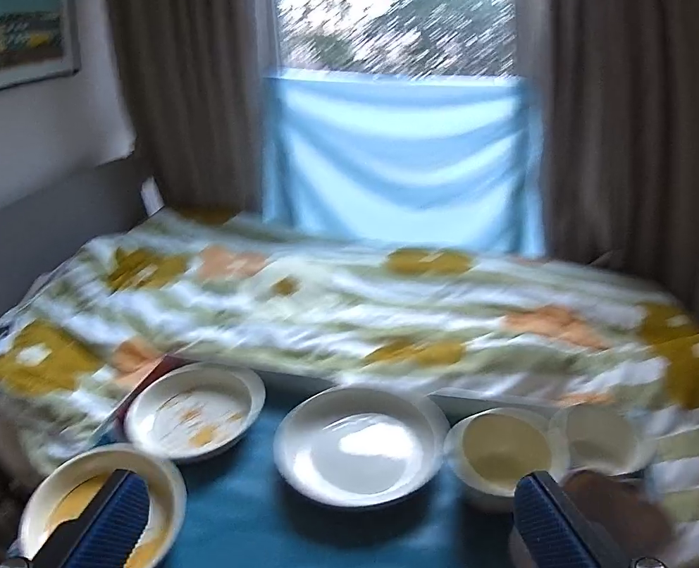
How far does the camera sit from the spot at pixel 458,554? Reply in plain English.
The depth is 13.2 in.

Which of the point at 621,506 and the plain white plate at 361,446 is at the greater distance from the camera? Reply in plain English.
The plain white plate is farther.

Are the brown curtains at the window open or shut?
Open, drawn to the sides.

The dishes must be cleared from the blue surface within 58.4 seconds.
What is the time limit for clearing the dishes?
The time limit is 58.4 seconds.

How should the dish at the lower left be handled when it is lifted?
Grip the rim gently and keep it level.

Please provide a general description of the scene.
Several pale, rounded dishes are arranged on a blue surface in front of a bed with a floral and striped cover. Behind the bed is a window with brown curtains and a light blue cloth across its lower part. Two dark gripper fingers are visible at the bottom of the view.

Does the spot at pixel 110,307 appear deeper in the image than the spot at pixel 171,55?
nope

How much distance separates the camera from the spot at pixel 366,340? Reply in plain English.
38.7 in, roughly.

